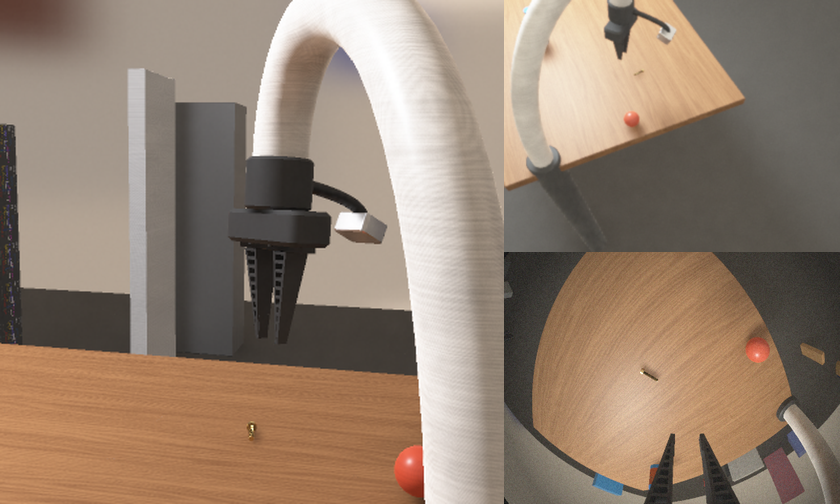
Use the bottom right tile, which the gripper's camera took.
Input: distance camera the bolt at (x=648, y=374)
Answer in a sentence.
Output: The distance from the camera to the bolt at (x=648, y=374) comes out to 24.2 cm.
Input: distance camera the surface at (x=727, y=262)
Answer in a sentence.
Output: In camera coordinates, the surface at (x=727, y=262) has a depth of 70.4 cm.
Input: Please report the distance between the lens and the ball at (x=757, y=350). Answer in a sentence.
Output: The ball at (x=757, y=350) has a depth from the camera of 18.1 cm.
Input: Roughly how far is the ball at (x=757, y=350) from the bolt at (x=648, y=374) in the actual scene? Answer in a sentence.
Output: From the ball at (x=757, y=350) to the bolt at (x=648, y=374) it is 19.6 cm.
